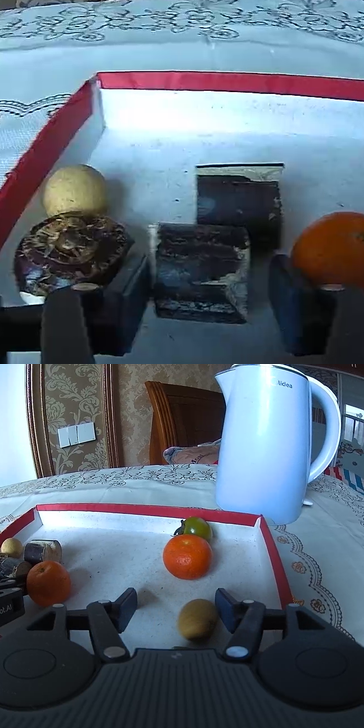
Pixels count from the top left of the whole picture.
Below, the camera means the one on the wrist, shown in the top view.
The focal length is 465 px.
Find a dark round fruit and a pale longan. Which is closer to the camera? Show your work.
Dark round fruit: at (68, 254), depth ≈ 14.9 cm
Pale longan: at (76, 190), depth ≈ 17.8 cm
Comparison: 14.9 < 17.8
Closer: dark round fruit
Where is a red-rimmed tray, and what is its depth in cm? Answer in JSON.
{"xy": [15, 188], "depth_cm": 17.1}
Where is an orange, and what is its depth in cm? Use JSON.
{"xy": [349, 254], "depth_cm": 13.7}
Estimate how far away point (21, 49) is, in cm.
38.0
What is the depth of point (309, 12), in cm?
48.4
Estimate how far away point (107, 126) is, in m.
0.258
